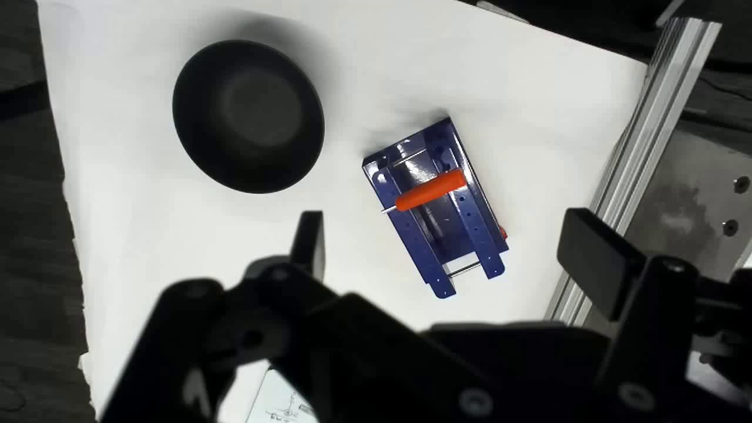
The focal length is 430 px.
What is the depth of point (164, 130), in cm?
59.3
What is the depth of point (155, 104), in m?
0.581
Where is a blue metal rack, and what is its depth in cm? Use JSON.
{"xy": [410, 235], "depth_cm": 55.9}
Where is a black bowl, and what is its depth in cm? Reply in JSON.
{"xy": [252, 117], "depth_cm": 57.3}
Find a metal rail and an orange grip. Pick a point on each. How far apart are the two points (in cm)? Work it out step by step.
Metal rail: pixel (651, 124), depth ≈ 53.0 cm
Orange grip: pixel (430, 189), depth ≈ 51.9 cm
Offset in the image plane ≈ 28.5 cm
Depth offset = 53.0 − 51.9 = 1.1 cm
Total distance = √(offset in the image plane² + depth offset²) = √(28.5² + 1.1²) = 28.5 cm
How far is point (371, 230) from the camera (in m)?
0.618
